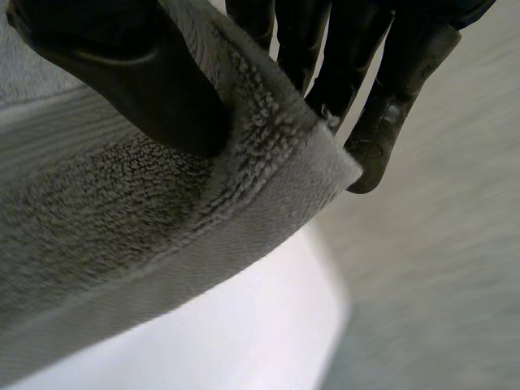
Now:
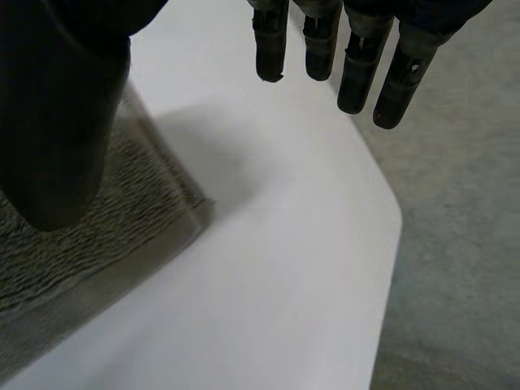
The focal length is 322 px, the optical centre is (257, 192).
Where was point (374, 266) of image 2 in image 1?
[299, 372]
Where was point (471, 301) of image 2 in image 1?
out of view
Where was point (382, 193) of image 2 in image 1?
[322, 295]
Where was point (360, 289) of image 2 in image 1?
out of view
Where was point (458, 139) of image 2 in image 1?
[388, 256]
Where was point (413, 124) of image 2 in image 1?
[352, 237]
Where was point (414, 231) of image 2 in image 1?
[353, 329]
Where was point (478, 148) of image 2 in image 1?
[405, 266]
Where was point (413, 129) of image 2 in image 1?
[352, 241]
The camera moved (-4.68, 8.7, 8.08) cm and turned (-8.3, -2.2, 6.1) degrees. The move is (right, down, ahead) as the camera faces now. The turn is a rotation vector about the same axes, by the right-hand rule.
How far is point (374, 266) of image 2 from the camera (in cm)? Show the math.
In image 1: (299, 372)
Lens distortion: small
Without the rotation = (299, 372) rotated by (8.3, 2.2, -6.1) degrees = (324, 310)
Disparity in x = 324 − 374 = -50 px
Pixels from centre = 324 − 257 = 67 px
Depth = (focal length × move right − pixels from centre × move ahead) ÷ disparity = (322 × (-4.68) − 67 × 8.08) ÷ (-50) = (-1506.96 − 541.36) ÷ (-50) = -2048.32 ÷ (-50) = 41.0 cm
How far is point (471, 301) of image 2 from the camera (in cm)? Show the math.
In image 1: out of view, so can't triangulate
Depth by eye ≈ 59.7 cm
